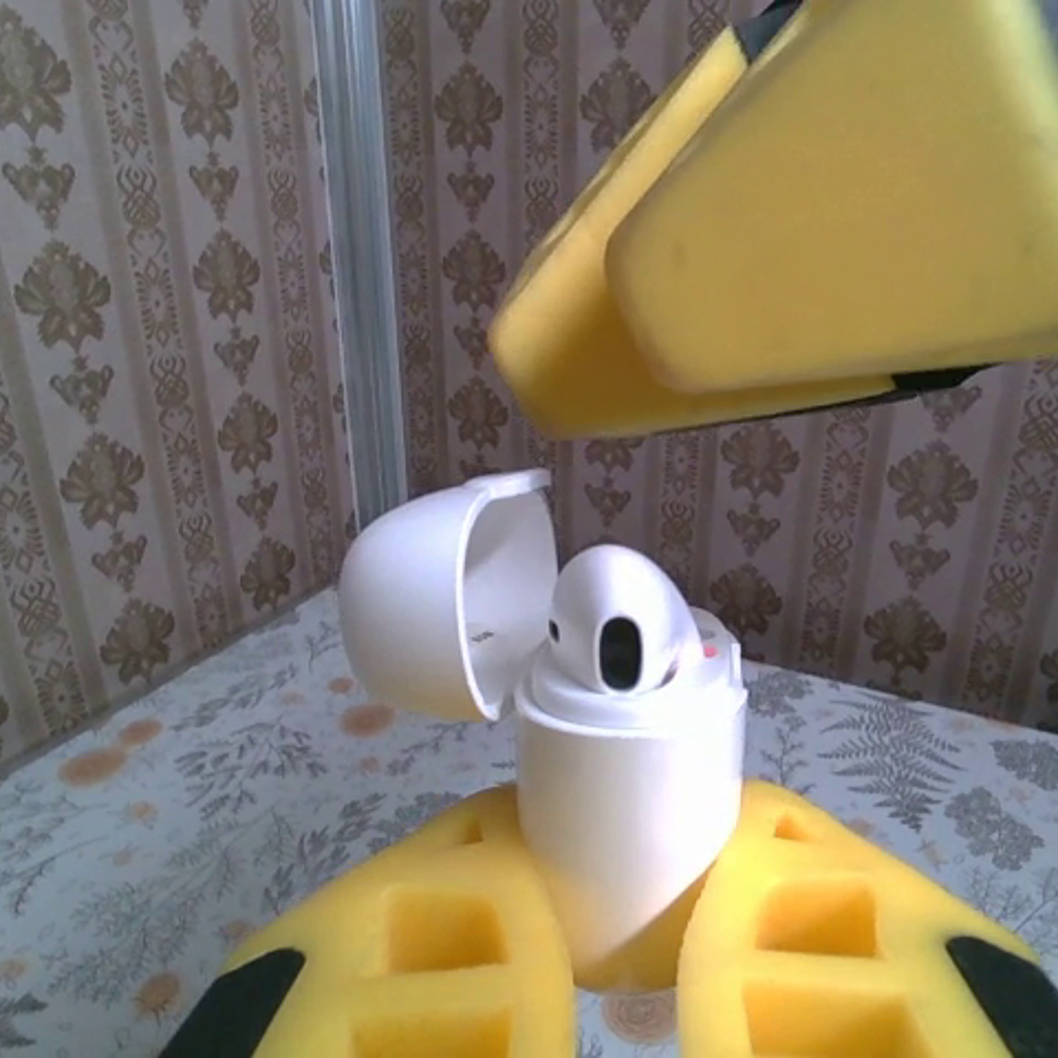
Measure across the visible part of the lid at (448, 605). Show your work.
Physical size ≈ 2.0 cm
Opposite edges: (448, 490), (448, 719)
Size in the image = 719 - 490 = 229 px
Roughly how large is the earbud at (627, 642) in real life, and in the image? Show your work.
Physical size ≈ 1.3 cm
Opposite edges: (573, 561), (657, 687)
Size in the image = √((657 - 573)² + (687 - 561)²) = 151 px
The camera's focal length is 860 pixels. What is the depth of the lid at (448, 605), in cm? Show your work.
Distance = focal length × physical size / size in the image = 860 × 2.0 / 229 = 7.5 cm
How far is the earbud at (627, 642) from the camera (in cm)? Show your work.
Distance = focal length × physical size / size in the image = 860 × 1.3 / 151 = 7.4 cm
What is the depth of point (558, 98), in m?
0.701
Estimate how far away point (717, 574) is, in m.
0.790
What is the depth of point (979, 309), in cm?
6.5
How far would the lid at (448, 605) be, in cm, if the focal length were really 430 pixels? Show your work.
Distance = focal length × physical size / size in the image = 430 × 2.0 / 229 = 3.8 cm
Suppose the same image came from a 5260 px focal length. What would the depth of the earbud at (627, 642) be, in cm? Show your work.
Distance = focal length × physical size / size in the image = 5260 × 1.3 / 151 = 45.3 cm
